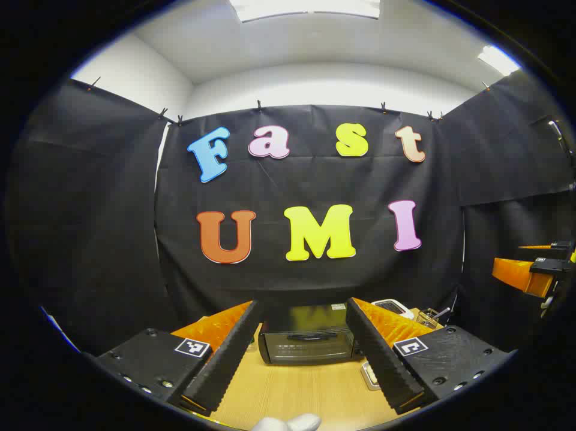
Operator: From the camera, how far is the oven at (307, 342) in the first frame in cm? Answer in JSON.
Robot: {"result_cm": 40.9}
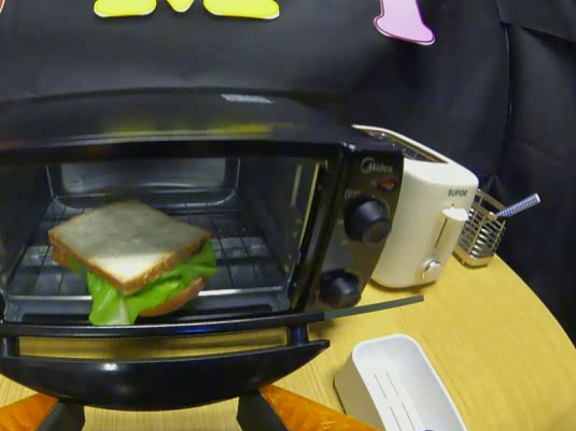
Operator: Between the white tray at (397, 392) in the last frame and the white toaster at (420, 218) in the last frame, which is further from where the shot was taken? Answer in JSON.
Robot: {"result": "white toaster"}
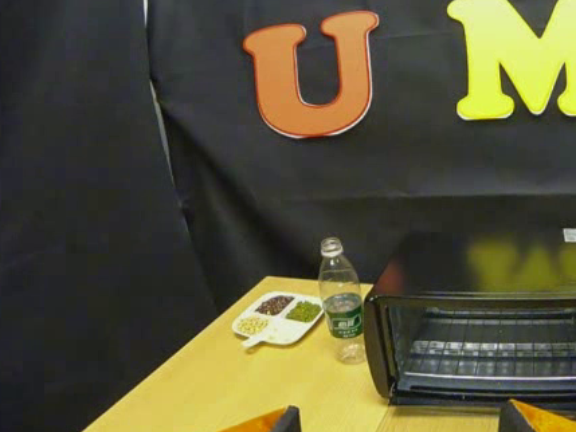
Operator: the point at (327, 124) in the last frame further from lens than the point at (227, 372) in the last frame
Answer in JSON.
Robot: {"result": true}
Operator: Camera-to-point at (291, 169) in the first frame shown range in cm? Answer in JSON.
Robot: {"result_cm": 92.2}
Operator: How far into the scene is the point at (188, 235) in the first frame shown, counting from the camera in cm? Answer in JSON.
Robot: {"result_cm": 88.2}
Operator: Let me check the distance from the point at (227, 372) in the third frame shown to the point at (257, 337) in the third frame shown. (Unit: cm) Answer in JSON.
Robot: {"result_cm": 9.2}
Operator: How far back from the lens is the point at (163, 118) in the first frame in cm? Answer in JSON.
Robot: {"result_cm": 85.1}
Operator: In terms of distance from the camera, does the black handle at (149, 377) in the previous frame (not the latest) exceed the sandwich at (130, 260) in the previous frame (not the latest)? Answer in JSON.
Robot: {"result": false}
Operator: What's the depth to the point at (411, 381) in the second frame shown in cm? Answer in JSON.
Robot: {"result_cm": 23.3}
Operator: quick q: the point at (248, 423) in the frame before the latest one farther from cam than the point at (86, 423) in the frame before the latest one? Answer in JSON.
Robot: {"result": false}
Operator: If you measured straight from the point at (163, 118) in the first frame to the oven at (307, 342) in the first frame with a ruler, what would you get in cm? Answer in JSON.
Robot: {"result_cm": 143.8}
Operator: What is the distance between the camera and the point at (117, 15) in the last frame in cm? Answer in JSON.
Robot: {"result_cm": 87.4}
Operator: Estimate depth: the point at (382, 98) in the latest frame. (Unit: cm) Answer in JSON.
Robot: {"result_cm": 79.9}
